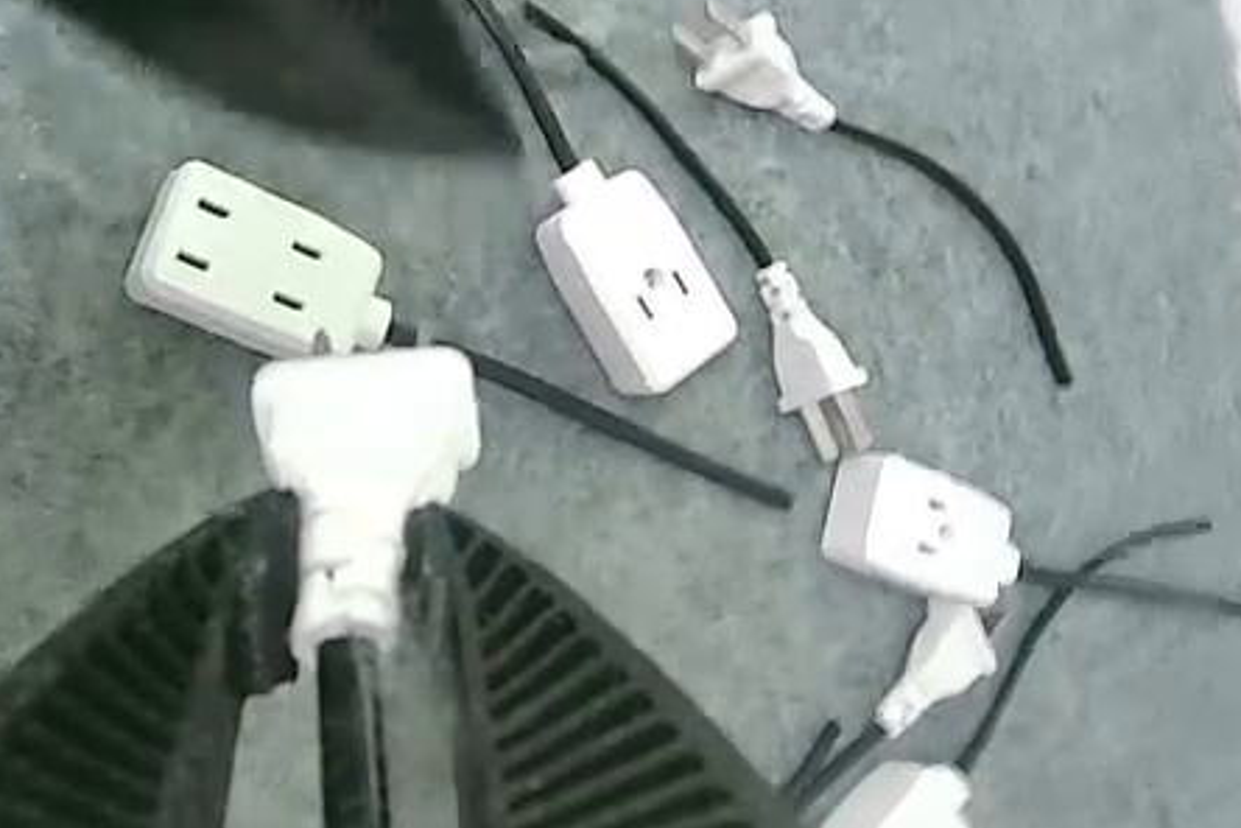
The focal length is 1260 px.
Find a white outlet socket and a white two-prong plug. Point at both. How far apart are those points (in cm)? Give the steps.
White outlet socket: pixel (247, 261), depth ~ 26.4 cm
White two-prong plug: pixel (364, 440), depth ~ 13.1 cm
Difference in the image plane ~ 4.2 cm
Depth difference = 26.4 - 13.1 = 13.3 cm
Distance = sqrt(difference in the image plane**2 + depth difference**2) = sqrt(4.2**2 + 13.3**2) = 13.9 cm
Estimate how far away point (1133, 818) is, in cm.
38.4
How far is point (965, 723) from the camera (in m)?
0.359
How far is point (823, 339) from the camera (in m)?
0.329
